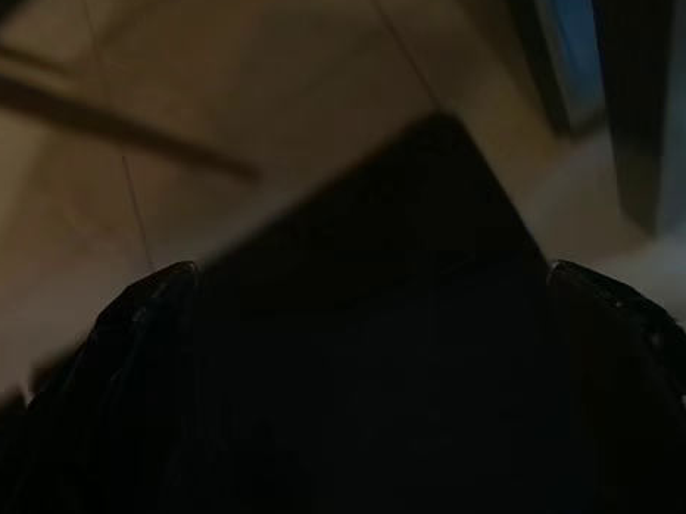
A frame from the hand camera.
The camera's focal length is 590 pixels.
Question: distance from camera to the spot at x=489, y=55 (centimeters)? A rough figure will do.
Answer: 86

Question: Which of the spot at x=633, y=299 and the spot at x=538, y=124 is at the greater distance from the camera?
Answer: spot at x=538, y=124

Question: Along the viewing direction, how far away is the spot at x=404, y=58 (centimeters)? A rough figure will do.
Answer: 94

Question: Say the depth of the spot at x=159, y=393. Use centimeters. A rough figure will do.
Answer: 9

